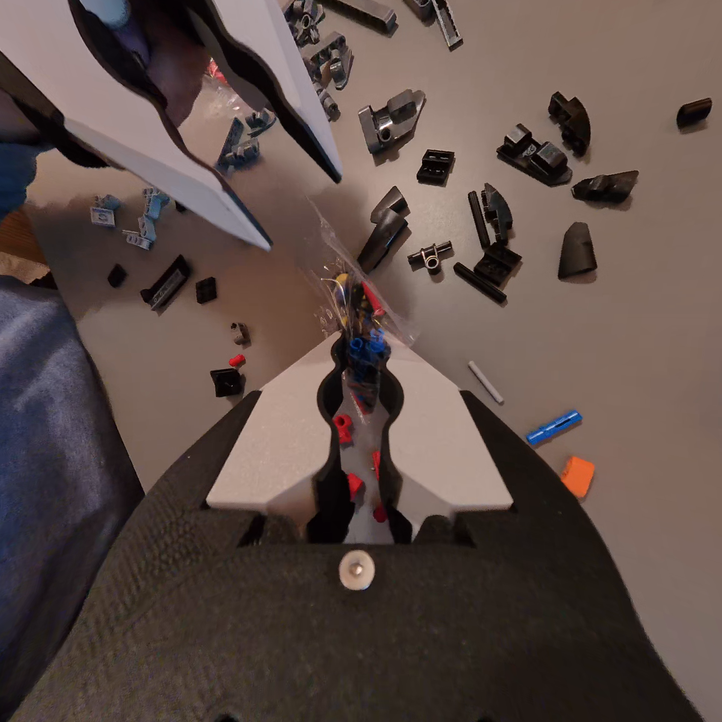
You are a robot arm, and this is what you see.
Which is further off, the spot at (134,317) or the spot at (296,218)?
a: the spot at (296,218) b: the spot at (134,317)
b
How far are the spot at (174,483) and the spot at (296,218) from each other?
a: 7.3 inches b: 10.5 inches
a
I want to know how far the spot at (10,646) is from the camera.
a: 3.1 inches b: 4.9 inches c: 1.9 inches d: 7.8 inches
d
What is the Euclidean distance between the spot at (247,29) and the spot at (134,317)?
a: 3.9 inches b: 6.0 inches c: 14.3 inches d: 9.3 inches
d
